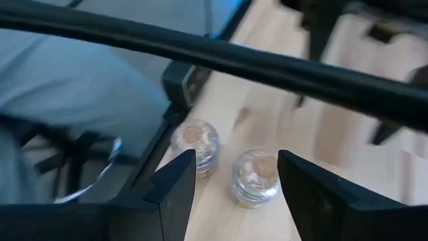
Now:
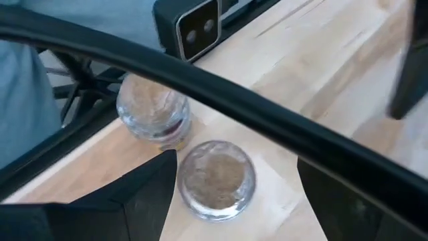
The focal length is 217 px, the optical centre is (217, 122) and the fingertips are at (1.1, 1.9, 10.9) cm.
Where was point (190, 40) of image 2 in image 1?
[192, 89]
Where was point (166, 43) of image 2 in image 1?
[174, 98]
